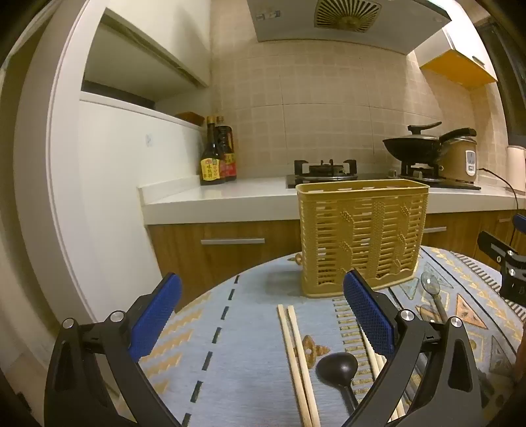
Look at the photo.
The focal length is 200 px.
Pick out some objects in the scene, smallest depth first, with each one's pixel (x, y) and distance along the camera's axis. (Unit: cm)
wooden chopstick: [381, 360], 13.8 cm
wooden chopstick: [375, 360], 14.0 cm
black spoon: [337, 370], 14.4 cm
yellow plastic basket: [374, 228], 22.2 cm
black wok: [416, 147], 54.5 cm
gas stove: [305, 172], 69.8 cm
soy sauce bottle: [212, 169], 72.7 cm
soy sauce bottle: [225, 137], 81.4 cm

